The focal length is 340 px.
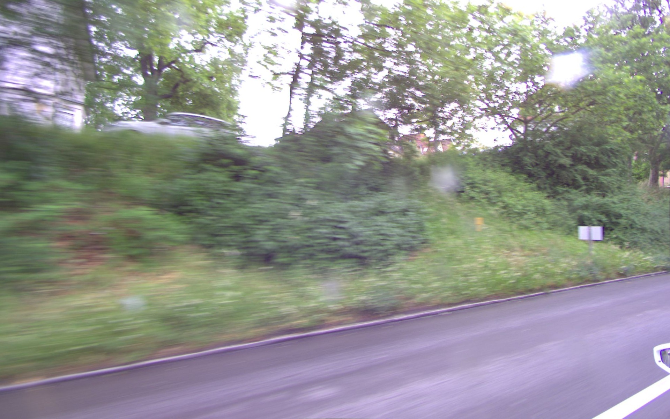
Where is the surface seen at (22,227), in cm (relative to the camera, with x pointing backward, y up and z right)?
(-559, -24, -513)

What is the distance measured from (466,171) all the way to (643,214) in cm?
702

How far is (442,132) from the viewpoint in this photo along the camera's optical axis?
1124 cm

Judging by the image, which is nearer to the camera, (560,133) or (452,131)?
(452,131)

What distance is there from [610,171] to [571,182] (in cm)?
150

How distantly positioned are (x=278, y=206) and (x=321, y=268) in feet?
5.09

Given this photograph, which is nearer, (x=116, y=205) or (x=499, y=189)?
(x=116, y=205)

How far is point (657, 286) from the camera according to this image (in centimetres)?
832

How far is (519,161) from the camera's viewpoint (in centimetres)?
1687

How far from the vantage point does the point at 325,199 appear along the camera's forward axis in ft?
25.2

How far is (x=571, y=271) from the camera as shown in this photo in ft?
29.9

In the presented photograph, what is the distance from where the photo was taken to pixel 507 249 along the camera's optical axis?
1058 cm

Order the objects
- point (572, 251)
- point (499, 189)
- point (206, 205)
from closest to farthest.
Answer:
1. point (206, 205)
2. point (572, 251)
3. point (499, 189)

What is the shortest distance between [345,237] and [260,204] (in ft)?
6.28

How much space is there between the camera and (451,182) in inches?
572

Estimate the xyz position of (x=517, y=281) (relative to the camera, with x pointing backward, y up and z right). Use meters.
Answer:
(-7.81, -1.53, 4.08)

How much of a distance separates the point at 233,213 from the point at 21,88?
166 inches

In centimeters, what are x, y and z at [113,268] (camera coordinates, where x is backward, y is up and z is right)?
(-538, -85, -351)

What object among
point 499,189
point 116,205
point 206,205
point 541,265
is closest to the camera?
point 116,205

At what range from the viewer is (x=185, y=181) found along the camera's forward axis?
23.1 feet

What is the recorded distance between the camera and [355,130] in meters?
7.63

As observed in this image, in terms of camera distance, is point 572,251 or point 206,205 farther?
point 572,251

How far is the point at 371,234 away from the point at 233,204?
290 cm
